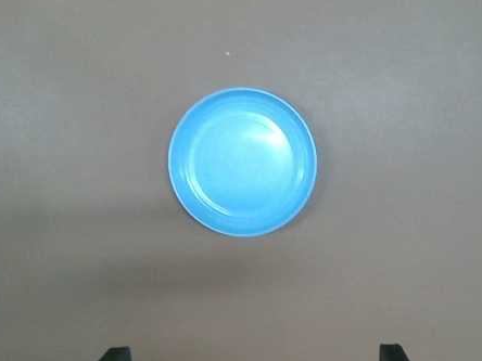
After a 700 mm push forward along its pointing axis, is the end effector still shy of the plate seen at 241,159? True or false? False.
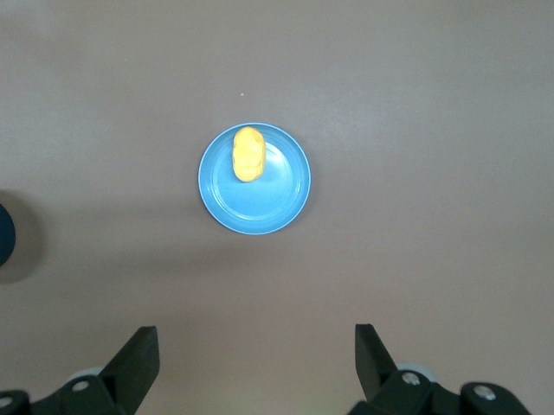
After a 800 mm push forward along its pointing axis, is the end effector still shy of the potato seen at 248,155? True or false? False.
